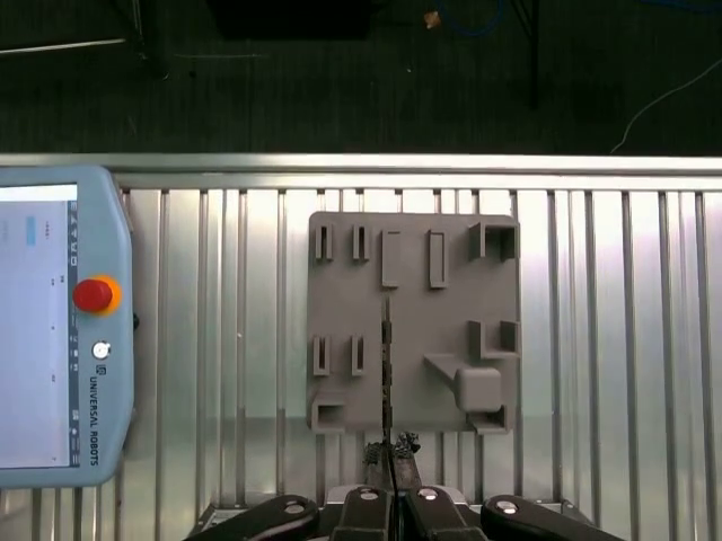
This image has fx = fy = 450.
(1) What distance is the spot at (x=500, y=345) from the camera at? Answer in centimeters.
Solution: 44.2 centimetres
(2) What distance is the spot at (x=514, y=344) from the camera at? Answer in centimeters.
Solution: 41.3 centimetres
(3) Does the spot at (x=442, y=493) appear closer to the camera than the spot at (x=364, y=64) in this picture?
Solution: yes
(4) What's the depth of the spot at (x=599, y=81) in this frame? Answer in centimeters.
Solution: 134.0 centimetres
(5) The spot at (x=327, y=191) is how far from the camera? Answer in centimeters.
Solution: 45.7 centimetres
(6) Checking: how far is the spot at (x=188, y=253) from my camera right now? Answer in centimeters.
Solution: 45.0 centimetres
